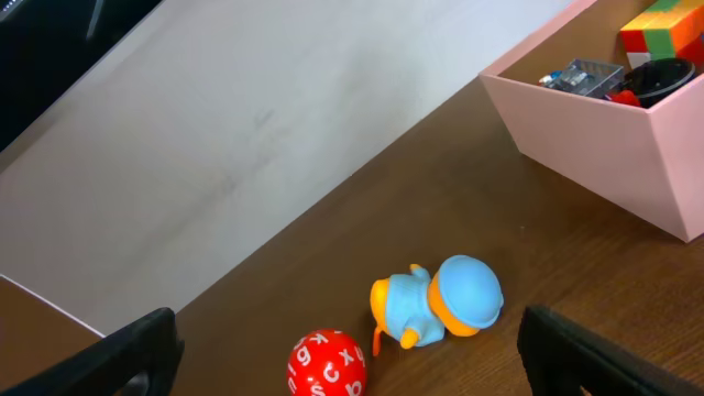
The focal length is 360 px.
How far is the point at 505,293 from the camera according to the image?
0.907 ft

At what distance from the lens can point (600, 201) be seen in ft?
0.92

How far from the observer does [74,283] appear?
2.084ft

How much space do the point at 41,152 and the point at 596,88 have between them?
71.8 cm

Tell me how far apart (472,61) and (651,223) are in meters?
0.43

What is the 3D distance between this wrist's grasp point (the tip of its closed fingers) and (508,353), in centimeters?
19.4

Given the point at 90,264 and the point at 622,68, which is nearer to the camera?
the point at 622,68

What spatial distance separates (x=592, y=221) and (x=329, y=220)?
36.8 cm

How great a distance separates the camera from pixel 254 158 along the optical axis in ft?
1.97

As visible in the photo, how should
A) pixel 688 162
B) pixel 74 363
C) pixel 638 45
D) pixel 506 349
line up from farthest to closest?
pixel 638 45
pixel 506 349
pixel 688 162
pixel 74 363

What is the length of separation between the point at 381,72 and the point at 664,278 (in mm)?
465

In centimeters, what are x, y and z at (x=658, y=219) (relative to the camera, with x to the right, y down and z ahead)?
(20.1, 1.4, 23.2)

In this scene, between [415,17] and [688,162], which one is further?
[415,17]

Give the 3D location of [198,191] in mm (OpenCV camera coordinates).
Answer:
(-263, -12, 607)

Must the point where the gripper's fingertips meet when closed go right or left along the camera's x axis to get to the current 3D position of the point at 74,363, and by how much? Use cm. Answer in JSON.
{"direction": "left", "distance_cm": 5.0}

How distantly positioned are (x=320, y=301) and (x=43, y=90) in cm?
51.6

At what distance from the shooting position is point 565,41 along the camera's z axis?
1.107ft

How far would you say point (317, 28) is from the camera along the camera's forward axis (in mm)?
537

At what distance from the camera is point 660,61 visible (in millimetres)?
308

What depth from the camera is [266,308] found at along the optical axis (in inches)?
19.27

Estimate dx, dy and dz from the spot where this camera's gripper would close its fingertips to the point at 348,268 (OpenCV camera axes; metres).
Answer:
(-0.005, 0.052, 0.342)

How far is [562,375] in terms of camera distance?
7.9 centimetres

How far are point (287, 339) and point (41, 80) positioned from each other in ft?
1.70

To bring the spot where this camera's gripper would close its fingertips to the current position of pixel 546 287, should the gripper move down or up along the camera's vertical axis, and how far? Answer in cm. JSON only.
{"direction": "down", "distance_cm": 3.1}

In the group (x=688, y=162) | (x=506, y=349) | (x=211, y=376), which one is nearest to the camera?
(x=688, y=162)

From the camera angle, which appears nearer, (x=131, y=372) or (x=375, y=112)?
(x=131, y=372)

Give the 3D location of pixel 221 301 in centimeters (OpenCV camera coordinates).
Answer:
(-22.1, 17.4, 59.9)
